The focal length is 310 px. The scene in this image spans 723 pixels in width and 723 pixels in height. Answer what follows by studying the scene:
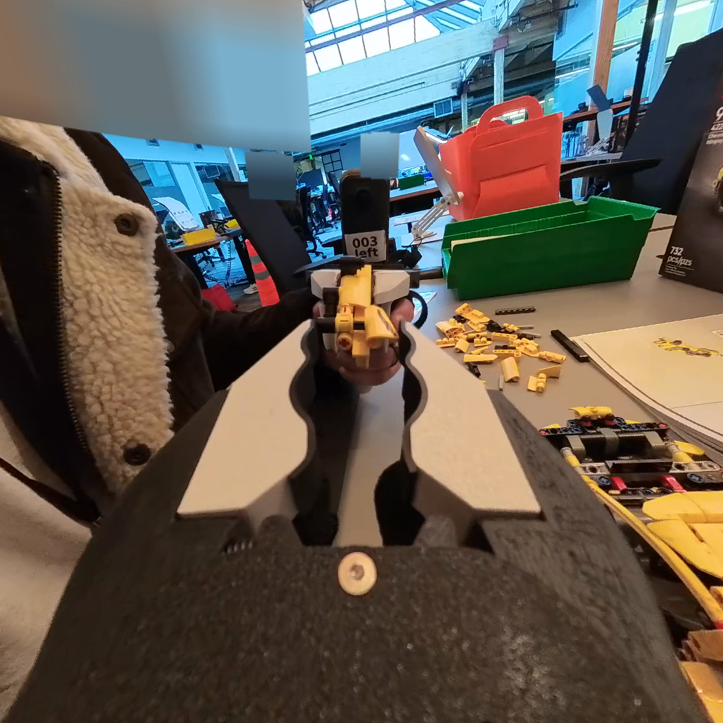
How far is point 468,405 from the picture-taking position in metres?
0.088

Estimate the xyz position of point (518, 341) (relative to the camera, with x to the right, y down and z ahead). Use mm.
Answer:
(198, -25, 395)

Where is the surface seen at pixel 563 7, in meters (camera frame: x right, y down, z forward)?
(3.113, -5.452, 4.736)

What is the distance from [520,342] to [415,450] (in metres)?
0.372

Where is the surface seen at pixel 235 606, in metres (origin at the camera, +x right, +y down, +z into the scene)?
(-0.018, 0.036, 0.047)

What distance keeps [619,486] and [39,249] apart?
1.155 feet

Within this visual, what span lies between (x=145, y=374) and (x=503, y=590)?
0.218 m

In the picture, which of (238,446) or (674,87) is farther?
(674,87)

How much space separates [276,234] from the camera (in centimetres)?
122.1

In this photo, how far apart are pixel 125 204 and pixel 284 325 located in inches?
7.46

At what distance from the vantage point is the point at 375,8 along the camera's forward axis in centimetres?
476.7

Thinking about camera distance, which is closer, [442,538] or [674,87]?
[442,538]

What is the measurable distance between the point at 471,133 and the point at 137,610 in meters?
1.165

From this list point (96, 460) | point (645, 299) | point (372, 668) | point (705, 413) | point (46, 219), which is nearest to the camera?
point (372, 668)

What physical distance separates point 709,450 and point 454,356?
236mm

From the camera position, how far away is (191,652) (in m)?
0.043

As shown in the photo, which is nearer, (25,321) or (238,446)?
(238,446)

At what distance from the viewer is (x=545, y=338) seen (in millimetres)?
403

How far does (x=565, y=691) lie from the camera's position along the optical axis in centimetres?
3.9

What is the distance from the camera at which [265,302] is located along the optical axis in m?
2.393

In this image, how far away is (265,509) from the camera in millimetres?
65

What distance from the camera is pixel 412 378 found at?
0.101m

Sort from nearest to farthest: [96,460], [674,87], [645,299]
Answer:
1. [96,460]
2. [645,299]
3. [674,87]
